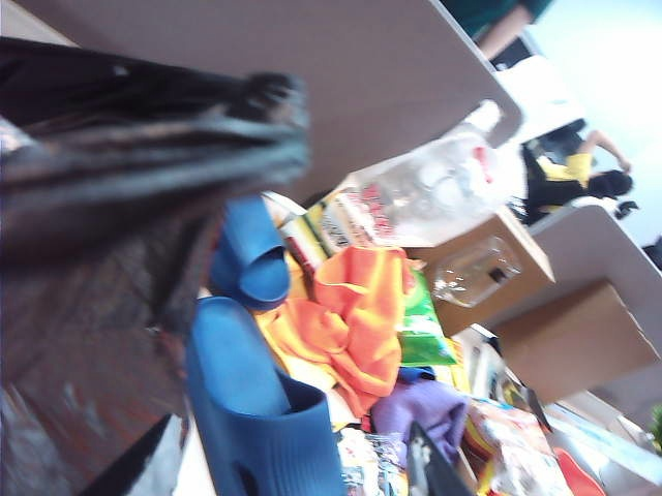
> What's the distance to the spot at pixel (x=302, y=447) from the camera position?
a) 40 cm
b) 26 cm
a) 40 cm
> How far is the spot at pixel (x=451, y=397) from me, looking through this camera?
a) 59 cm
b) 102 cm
a) 59 cm
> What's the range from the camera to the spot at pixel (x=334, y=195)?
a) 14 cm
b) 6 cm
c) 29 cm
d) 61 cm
d) 61 cm
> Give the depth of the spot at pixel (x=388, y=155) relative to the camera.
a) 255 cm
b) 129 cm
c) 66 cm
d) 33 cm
c) 66 cm
